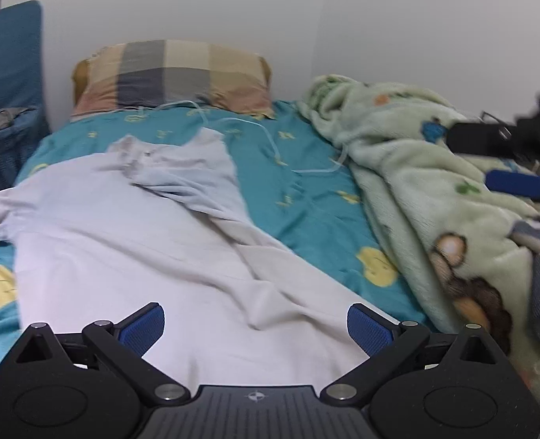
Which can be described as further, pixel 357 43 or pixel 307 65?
pixel 307 65

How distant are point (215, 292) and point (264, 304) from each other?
0.172 ft

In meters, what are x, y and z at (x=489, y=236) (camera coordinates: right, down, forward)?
(0.264, 0.016, 0.280)

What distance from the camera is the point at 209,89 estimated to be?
3.120 ft

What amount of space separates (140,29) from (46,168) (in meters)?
0.90

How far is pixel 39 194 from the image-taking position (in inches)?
14.54

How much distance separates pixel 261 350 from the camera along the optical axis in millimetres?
206

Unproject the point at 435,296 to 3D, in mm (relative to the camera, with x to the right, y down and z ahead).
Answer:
(209, 93, 318)

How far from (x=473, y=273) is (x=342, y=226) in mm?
248

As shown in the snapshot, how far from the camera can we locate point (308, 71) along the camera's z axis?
136.9 cm

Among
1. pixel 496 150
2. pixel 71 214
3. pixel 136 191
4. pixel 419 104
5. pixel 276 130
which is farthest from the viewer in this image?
pixel 276 130

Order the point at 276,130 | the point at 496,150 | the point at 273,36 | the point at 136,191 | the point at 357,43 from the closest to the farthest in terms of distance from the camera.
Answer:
the point at 496,150 → the point at 136,191 → the point at 276,130 → the point at 357,43 → the point at 273,36

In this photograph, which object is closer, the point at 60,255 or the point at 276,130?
the point at 60,255

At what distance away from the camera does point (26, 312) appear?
194 mm

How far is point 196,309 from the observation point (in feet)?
0.82

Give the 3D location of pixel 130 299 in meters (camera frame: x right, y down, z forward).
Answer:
(-0.133, 0.075, 0.249)

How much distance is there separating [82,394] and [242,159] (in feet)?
1.97

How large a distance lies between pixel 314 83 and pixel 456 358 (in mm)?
1004

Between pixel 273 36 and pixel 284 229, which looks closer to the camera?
pixel 284 229

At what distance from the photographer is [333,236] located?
0.47 meters

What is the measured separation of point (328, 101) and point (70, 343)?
0.89 meters

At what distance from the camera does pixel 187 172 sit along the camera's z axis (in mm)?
459

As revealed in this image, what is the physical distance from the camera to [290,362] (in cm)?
20.1
